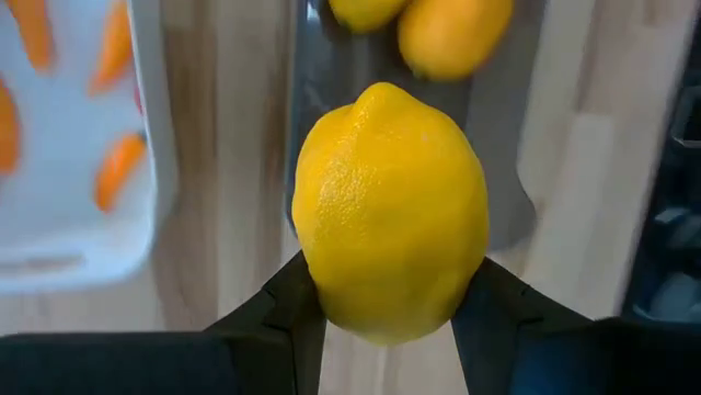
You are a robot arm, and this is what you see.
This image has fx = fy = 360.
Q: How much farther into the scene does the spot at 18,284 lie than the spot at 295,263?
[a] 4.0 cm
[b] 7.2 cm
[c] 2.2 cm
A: b
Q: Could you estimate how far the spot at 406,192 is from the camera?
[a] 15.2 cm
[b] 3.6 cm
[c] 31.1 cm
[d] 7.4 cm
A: d
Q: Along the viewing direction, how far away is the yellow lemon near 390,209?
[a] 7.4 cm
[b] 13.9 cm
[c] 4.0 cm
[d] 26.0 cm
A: a
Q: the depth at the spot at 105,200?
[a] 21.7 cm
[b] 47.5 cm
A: a
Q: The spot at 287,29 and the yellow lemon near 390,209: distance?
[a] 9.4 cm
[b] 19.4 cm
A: b
